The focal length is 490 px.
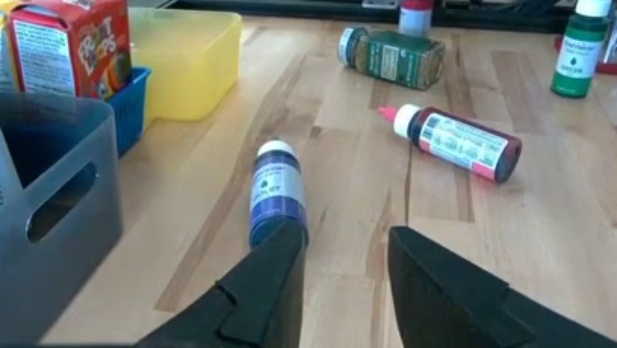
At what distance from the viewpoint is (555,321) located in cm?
6.5

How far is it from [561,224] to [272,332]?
0.289m

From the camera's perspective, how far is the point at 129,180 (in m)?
0.344

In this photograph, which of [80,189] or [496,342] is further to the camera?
[80,189]

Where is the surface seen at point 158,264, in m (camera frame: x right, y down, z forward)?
(-0.087, 0.052, 0.283)

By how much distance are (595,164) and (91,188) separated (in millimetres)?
337

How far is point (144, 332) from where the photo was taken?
0.248m

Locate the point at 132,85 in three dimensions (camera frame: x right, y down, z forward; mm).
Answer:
(-139, -70, 379)

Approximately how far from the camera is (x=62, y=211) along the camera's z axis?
276 mm

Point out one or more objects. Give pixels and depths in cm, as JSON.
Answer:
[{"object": "purple bottle", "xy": [275, 194], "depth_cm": 29.6}]

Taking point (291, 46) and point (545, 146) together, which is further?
point (291, 46)

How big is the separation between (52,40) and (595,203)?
0.370m

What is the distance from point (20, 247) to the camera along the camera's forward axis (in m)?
0.227

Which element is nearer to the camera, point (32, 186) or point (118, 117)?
point (32, 186)

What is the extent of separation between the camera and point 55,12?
31.6 centimetres

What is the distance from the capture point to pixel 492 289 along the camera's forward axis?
2.95 inches

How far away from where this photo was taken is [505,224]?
1.001 feet

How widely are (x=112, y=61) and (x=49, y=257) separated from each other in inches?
6.66
